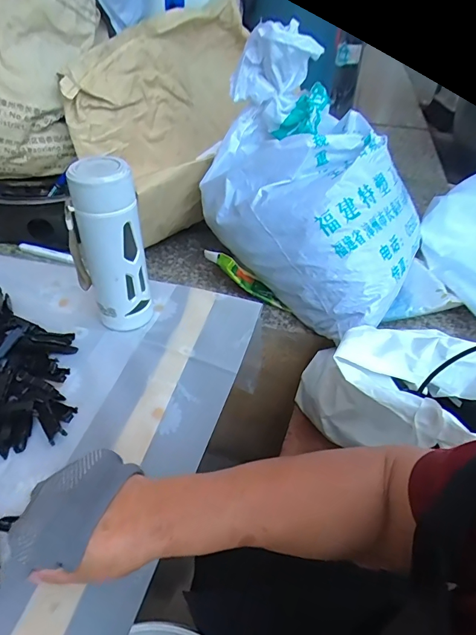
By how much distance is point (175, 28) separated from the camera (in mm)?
858

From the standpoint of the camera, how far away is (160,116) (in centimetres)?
85.6

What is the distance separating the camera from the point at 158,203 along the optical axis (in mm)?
714

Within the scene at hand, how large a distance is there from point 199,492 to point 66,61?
74.0 centimetres

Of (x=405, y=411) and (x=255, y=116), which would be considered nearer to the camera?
(x=405, y=411)

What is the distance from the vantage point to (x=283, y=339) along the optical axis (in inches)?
28.55

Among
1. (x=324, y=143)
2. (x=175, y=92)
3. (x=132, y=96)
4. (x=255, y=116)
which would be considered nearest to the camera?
(x=324, y=143)

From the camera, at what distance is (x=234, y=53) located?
0.917 m

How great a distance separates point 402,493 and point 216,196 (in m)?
0.542

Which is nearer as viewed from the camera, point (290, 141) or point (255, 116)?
point (290, 141)

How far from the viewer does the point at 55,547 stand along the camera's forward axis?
30.9 cm

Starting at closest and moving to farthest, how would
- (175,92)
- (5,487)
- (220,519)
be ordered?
(220,519), (5,487), (175,92)

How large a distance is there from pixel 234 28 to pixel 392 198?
570mm

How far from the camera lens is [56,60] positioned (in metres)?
0.710

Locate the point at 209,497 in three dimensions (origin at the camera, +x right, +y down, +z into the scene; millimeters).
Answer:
(-22, 141, 331)

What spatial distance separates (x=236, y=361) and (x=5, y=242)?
632 mm

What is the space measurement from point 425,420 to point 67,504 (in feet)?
1.123

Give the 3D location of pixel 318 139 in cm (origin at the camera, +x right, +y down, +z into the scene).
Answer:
(12.1, -26.6, 63.4)

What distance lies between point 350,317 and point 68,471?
44.5 centimetres

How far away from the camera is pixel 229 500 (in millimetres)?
333

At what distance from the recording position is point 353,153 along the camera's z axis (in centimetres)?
65.7

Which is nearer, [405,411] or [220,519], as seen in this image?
[220,519]

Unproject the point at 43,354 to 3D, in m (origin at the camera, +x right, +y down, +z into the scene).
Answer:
(-0.234, 0.045, 0.511)
